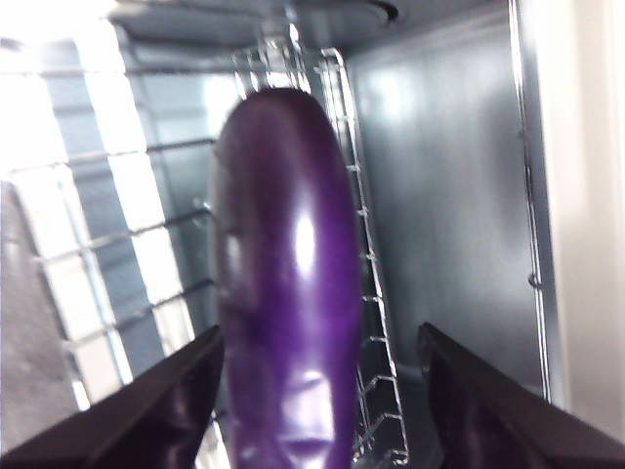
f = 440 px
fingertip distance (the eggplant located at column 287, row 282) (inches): 1
